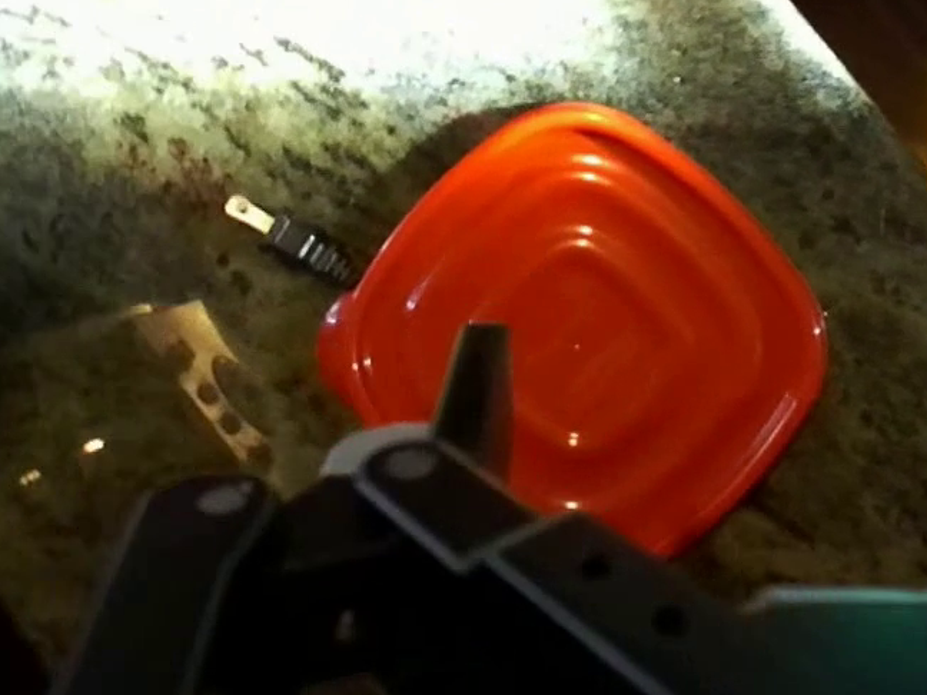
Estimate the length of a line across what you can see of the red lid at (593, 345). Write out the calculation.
True size ≈ 15.7 cm
Edge pixels: (417, 202), (759, 480)
Size in the image = √((759 - 417)² + (480 - 202)²) = 441 px
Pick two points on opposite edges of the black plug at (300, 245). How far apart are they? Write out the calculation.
True size ≈ 5.1 cm
Edge pixels: (225, 212), (356, 270)
Size in the image = √((356 - 225)² + (270 - 212)²) = 143 px
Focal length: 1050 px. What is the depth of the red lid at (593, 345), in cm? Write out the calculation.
Distance = focal length · true size / size in the image = 1050 · 15.7 / 441 = 37.4 cm
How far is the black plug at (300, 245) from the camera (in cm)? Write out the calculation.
Distance = focal length · true size / size in the image = 1050 · 5.1 / 143 = 37.4 cm
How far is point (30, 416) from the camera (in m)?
0.431
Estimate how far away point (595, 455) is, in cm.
38.4
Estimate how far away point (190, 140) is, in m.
0.408
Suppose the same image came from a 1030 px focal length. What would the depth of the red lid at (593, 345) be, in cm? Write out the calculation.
Distance = focal length · true size / size in the image = 1030 · 15.7 / 441 = 36.7 cm
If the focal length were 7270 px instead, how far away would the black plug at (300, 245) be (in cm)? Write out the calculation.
Distance = focal length · true size / size in the image = 7270 · 5.1 / 143 = 259.3 cm
